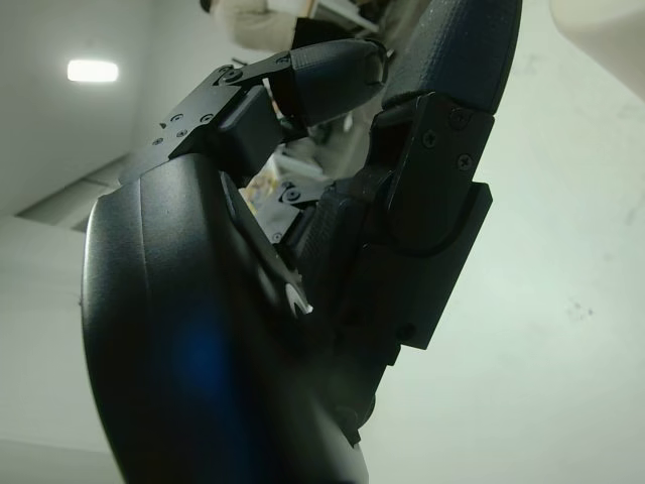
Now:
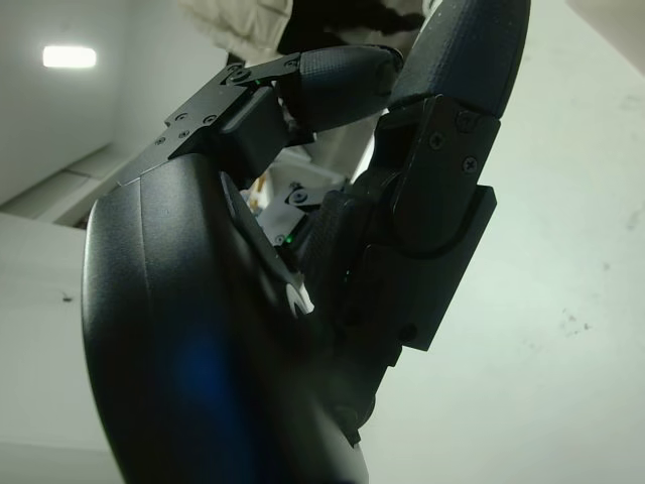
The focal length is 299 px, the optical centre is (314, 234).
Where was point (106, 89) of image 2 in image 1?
[126, 102]
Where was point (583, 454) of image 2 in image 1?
[587, 433]
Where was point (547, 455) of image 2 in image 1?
[554, 437]
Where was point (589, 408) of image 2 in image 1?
[592, 390]
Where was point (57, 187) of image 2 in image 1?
[75, 194]
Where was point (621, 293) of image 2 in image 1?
[620, 283]
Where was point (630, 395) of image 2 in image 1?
[630, 376]
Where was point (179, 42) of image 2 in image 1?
[197, 59]
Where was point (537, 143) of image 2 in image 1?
[542, 149]
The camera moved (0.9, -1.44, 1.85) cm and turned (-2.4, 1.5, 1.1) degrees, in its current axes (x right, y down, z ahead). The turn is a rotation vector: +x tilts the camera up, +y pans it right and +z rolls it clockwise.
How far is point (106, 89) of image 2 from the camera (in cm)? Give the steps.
Same point in image 1: (126, 102)
Lens distortion: small
With the camera's turn undone = (126, 102) rotated by (2.4, -1.5, -1.1) degrees = (108, 88)
Shift in x = 108 − 106 = 2 px, too small to triangulate
Estimated depth ≈ 204.6 cm
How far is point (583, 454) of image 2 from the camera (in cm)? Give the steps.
Same point in image 1: (587, 433)
Lens distortion: too large to triangulate
Estimated depth ≈ 15.2 cm
